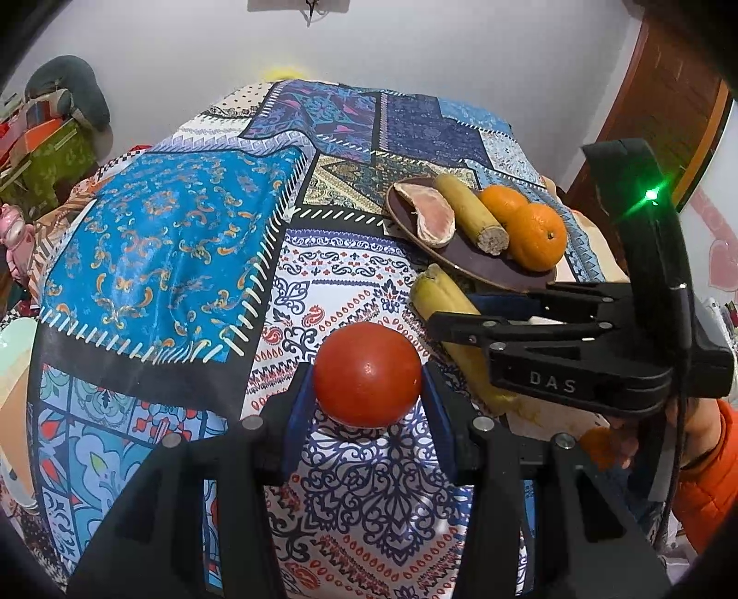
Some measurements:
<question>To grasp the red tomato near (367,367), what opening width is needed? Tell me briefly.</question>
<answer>About 4.4 centimeters, judging by the image.</answer>
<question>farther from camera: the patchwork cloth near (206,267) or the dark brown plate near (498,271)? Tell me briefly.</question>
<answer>My answer is the dark brown plate.</answer>
